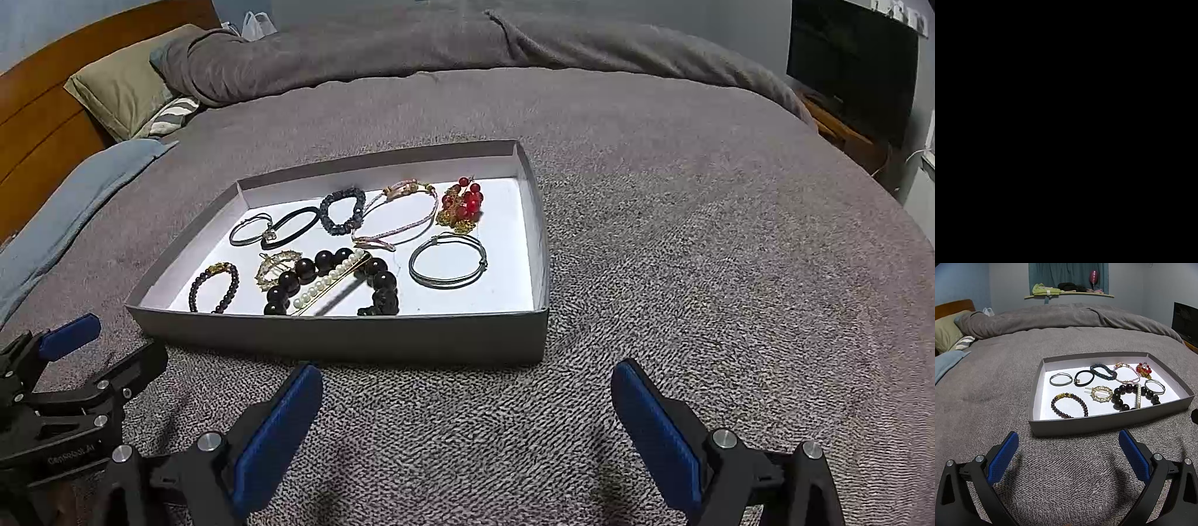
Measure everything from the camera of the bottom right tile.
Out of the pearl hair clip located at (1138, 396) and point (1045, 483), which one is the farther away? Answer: The pearl hair clip located at (1138, 396) is farther.
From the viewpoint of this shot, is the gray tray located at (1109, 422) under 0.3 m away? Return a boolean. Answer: true
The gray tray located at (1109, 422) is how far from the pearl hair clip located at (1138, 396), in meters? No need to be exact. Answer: ~0.08 m
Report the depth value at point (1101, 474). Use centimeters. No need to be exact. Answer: It's about 11 cm away.
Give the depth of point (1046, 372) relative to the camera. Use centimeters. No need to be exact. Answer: Roughly 29 cm from the viewpoint.
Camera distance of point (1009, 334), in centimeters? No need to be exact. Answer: 67 cm from the camera.
